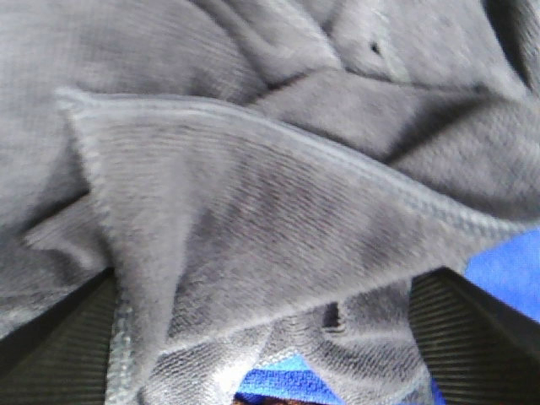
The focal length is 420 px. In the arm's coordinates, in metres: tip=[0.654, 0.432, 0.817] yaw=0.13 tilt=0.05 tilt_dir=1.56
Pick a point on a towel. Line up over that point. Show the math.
Towel: pixel (253, 211)
Going straight down, the gripper lands at: (268, 293)
Offset right in the image: about -0.004 m
Offset up in the image: about 0.028 m
Image right, in the arm's axes = (cos(yaw), sin(yaw)) = (cos(0.13), sin(0.13)) = (0.992, 0.130)
Image up, in the arm's axes = (-sin(yaw), cos(yaw)) = (-0.130, 0.992)
Move = offset right * image right + offset up * image up = -0.004 * (0.992, 0.130) + 0.028 * (-0.130, 0.992) = (-0.008, 0.027) m
New position = tip + move = (0.654, 0.432) + (-0.008, 0.027) = (0.646, 0.459) m
Distance to move = sqrt((-0.008)^2 + 0.027^2) = 0.028 m
Already lined up (within 0.02 m)? 0.028 >= 0.02, so no
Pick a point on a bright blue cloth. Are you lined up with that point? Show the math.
Bright blue cloth: pixel (506, 269)
Going straight down, the gripper lands at: (268, 293)
Offset right in the image: about 0.085 m
Offset up in the image: about -0.004 m
Image right, in the arm's axes = (cos(yaw), sin(yaw)) = (cos(0.13), sin(0.13)) = (0.992, 0.130)
Image up, in the arm's axes = (-sin(yaw), cos(yaw)) = (-0.130, 0.992)
Move = offset right * image right + offset up * image up = 0.085 * (0.992, 0.130) + (-0.004) * (-0.130, 0.992) = (0.085, 0.007) m
New position = tip + move = (0.654, 0.432) + (0.085, 0.007) = (0.739, 0.439) m
Distance to move = sqrt(0.085^2 + 0.007^2) = 0.085 m
Lined up (within 0.02 m)? 0.085 >= 0.02, so no
